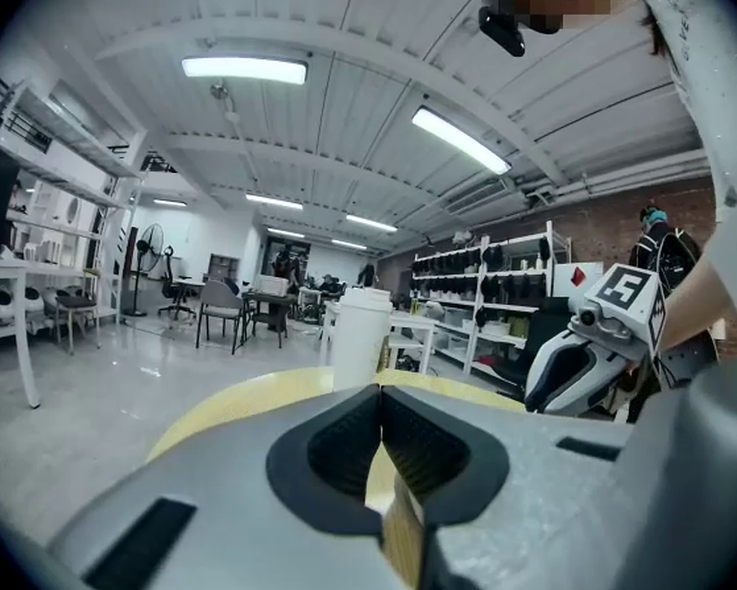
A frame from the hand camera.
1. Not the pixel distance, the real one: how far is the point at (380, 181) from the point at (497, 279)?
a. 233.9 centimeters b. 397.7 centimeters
a. 233.9 centimeters
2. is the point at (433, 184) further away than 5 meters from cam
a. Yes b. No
b. No
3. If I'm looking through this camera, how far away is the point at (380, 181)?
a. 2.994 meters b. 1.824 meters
a. 2.994 meters
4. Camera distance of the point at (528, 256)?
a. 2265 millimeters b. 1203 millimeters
a. 2265 millimeters
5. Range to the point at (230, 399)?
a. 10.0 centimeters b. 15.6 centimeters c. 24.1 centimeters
c. 24.1 centimeters
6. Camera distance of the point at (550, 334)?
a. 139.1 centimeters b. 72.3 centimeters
a. 139.1 centimeters
